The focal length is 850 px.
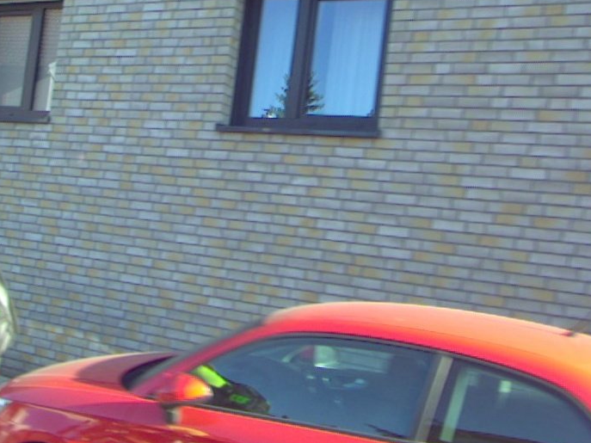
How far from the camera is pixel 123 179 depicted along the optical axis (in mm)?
7645

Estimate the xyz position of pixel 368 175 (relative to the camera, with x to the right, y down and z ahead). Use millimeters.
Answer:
(543, -344, 6764)

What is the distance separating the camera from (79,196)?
7841mm

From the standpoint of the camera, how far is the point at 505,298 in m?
6.28

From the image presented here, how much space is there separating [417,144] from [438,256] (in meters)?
0.83

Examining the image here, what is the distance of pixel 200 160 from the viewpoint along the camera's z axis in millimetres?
7351

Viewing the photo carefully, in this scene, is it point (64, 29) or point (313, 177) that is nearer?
point (313, 177)

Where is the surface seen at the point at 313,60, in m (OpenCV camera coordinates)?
(0.13, -1.32, 7.41)

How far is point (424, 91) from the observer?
261 inches

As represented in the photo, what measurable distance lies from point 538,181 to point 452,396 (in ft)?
10.6

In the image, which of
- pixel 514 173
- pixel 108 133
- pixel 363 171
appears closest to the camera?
pixel 514 173

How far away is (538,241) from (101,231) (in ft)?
12.2

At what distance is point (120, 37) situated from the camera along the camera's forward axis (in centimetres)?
786

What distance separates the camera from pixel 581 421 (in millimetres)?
3145

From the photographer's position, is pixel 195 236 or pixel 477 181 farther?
pixel 195 236

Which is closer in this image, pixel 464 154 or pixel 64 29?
pixel 464 154

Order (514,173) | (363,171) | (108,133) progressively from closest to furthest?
(514,173), (363,171), (108,133)

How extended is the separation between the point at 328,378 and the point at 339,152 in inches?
141

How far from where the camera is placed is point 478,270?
637 cm

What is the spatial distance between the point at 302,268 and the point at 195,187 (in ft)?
3.99

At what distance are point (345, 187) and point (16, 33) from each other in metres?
4.25

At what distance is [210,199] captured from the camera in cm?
729

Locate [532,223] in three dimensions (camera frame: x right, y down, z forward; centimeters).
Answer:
(162, 1, 629)
